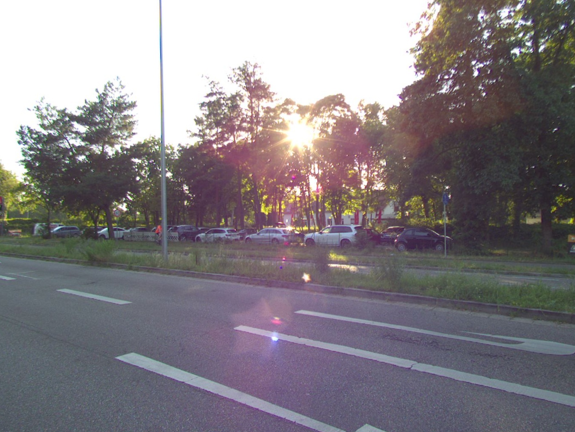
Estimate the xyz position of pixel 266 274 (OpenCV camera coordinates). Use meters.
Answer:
(-0.51, 1.41, 10.41)

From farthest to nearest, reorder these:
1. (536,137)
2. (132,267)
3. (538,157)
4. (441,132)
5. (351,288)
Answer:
1. (441,132)
2. (538,157)
3. (536,137)
4. (132,267)
5. (351,288)

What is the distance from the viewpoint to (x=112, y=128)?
37888mm

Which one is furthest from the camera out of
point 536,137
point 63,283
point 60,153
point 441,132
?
point 60,153

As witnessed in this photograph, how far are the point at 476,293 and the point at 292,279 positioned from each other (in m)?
3.83

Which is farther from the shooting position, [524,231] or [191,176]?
[191,176]

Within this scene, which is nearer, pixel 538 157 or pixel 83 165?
pixel 538 157

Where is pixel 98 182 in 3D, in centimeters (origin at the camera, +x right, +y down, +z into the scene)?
(-1634, -284, 3660)

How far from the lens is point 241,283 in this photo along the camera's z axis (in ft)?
34.5

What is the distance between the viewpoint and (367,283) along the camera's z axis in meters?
8.78

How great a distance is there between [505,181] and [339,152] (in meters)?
26.7

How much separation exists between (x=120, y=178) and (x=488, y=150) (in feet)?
121

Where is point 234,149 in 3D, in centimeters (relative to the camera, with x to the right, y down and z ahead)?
(-695, -842, 5555)

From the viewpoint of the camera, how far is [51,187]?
39190mm

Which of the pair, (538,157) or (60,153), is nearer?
(538,157)

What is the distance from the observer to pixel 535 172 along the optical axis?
21188 millimetres

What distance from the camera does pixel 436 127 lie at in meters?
20.0

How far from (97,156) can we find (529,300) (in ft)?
125

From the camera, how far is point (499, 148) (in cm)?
1954

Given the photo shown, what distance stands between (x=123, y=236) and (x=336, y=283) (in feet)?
128

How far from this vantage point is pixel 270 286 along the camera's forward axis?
9.86 meters

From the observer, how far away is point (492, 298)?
721cm

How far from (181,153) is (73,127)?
18384 millimetres
